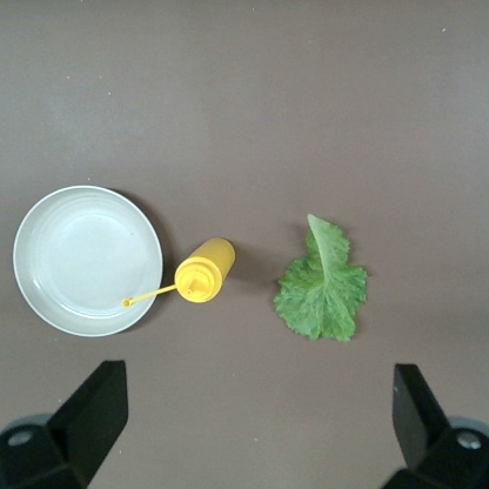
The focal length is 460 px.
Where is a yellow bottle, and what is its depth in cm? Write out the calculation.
Pixel: (201, 274)
Opposite edges: (191, 254), (221, 285)
Apparent size = √((221 - 191)² + (285 - 254)²) = 43 px
Physical size ≈ 4.4 cm
Depth = focal length × physical size / apparent size = 460 × 4.4 / 43 = 47.1 cm
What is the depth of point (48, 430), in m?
0.113
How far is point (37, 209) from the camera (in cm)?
58.4
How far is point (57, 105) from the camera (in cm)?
59.3
